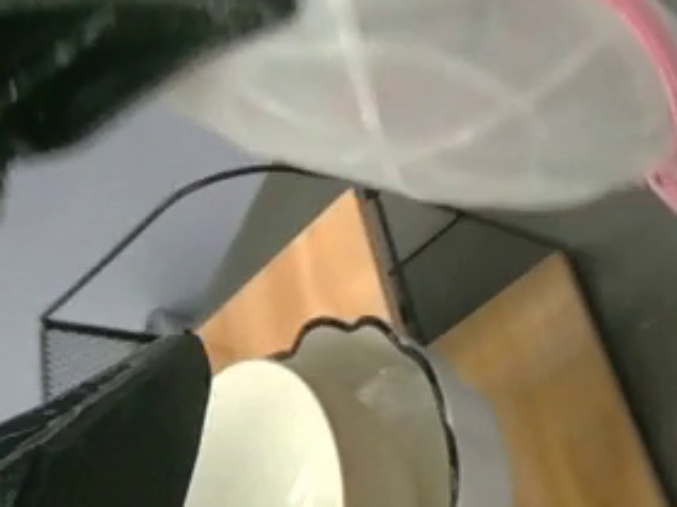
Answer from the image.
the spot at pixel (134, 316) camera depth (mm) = 932
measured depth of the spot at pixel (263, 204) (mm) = 836
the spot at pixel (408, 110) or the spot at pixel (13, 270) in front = spot at pixel (408, 110)
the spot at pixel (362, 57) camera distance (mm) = 228
